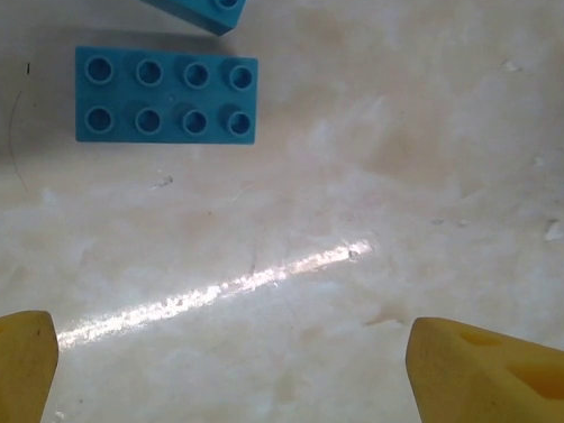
Q: Guess the length of the blue lego at <136, 95>. (Unit: inches)
A: 2.4 inches.
Q: If I'm looking through this camera, how far away is the blue lego at <136, 95>, in inches?
A: 5.9 inches.
Q: I'd like to know the width of the blue lego at <136, 95>. (Unit: inches)
A: 1.2 inches.
